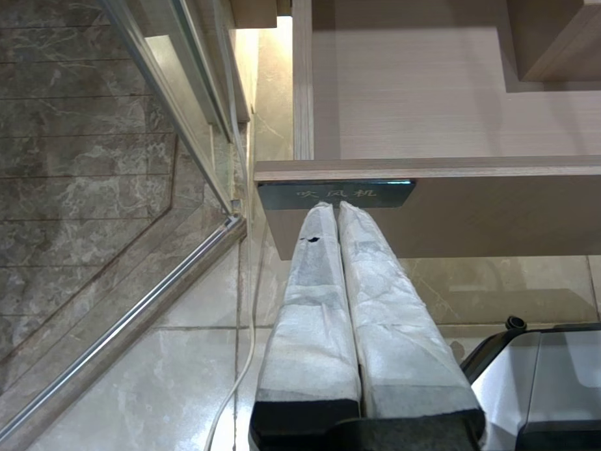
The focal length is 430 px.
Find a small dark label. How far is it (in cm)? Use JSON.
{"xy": [337, 192], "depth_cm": 27.5}
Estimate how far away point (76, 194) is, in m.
0.67
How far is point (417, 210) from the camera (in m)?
0.30
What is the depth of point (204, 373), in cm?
61.7
